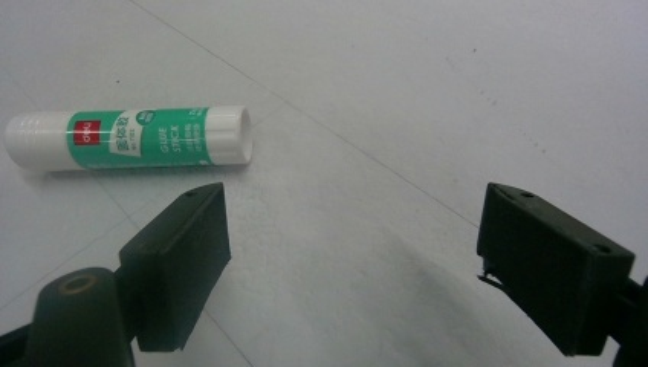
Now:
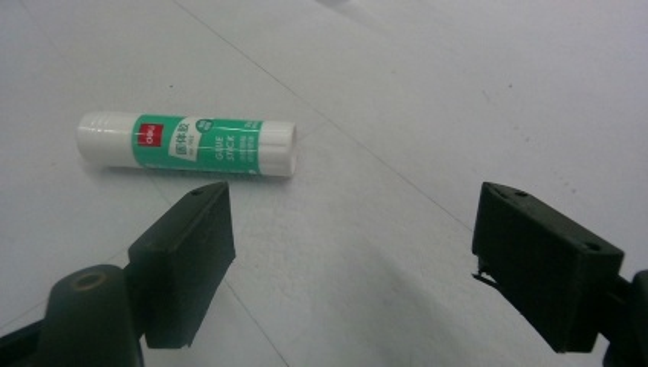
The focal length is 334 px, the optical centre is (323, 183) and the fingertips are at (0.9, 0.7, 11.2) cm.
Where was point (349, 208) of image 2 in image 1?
[310, 191]
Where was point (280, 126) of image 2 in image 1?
[228, 110]
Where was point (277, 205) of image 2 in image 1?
[234, 195]
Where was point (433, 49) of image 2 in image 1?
[393, 20]
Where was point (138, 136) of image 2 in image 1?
[73, 135]
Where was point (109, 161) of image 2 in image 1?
[47, 165]
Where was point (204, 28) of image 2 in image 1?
[151, 18]
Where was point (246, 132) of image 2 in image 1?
[191, 120]
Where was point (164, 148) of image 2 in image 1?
[104, 146]
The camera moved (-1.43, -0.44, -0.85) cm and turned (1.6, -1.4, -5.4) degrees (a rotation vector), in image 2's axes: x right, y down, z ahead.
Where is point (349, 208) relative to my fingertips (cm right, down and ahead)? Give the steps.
In image 1: (310, 191)
Lens distortion: small
Without the rotation = (310, 191) rotated by (-1.6, 1.4, 5.4) degrees = (317, 199)
Parallax in x = 317 - 349 = -32 px
Pixels from centre = 317 - 323 = -6 px
Depth = (focal length · move right - pixels from centre · move ahead) / parallax = (334 · (-1.43) - (-6) · (-0.85)) / (-32) = (-477.62 - 5.1) / (-32) = -482.72 / (-32) = 15.1 cm
Right of the camera = (x - centre x) · depth / focal length = (349 - 323) · 15.1 / 334 = 1.2 cm
Down from the camera = (y - centre y) · depth / focal length = (208 - 183) · 15.1 / 334 = 1.1 cm
From the fingertips = (right, down, depth) - fingertips = (1.2, 1.1, 15.1) - (0.9, 0.7, 11.2) = (0.3, 0.4, 3.9) cm
Would the fingertips close on that exact spot? no
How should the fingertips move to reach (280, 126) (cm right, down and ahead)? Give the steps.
In image 1: (228, 110)
Lens distortion: small
Without the rotation = (228, 110) rotated by (-1.6, 1.4, 5.4) degrees = (244, 112)
Parallax in x = 244 - 280 = -36 px
Pixels from centre = 244 - 323 = -79 px
Depth = (focal length · move right - pixels from centre · move ahead) / parallax = (334 · (-1.43) - (-79) · (-0.85)) / (-36) = (-477.62 - 67.15) / (-36) = -544.77 / (-36) = 15.1 cm
Right of the camera = (x - centre x) · depth / focal length = (280 - 323) · 15.1 / 334 = -1.9 cm
Down from the camera = (y - centre y) · depth / focal length = (126 - 183) · 15.1 / 334 = -2.6 cm
From the fingertips = (right, down, depth) - fingertips = (-1.9, -2.6, 15.1) - (0.9, 0.7, 11.2) = (-2.8, -3.3, 3.9) cm
Would the fingertips close on that exact spot? no
